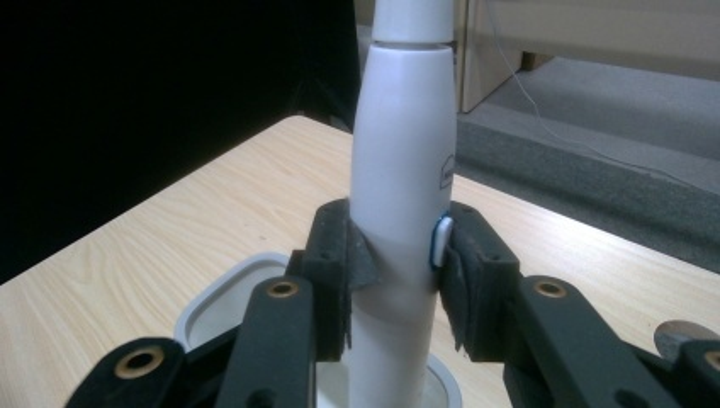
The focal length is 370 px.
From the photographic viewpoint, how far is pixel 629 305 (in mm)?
296

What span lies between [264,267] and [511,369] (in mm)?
183

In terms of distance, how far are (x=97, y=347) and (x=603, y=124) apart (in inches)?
73.77

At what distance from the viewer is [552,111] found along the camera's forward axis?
1715 millimetres

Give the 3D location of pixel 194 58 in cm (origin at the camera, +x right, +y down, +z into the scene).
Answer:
(-42.6, -37.5, 94.9)

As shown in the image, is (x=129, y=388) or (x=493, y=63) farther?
(x=493, y=63)

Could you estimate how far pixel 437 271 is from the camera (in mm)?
95

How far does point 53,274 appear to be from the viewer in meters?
0.402

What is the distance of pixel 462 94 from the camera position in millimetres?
1730

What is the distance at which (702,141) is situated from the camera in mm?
1437

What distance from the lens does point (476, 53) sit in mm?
1627

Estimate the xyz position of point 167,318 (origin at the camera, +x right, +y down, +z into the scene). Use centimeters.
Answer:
(-17.8, 10.7, 34.0)

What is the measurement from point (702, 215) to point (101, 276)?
64.97 inches

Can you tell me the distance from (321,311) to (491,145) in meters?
1.721

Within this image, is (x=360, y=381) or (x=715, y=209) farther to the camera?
(x=715, y=209)

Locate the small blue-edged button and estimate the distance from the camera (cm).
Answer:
(440, 240), 8.9 cm

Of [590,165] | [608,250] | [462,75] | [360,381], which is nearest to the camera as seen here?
[360,381]

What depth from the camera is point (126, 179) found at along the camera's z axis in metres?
0.858
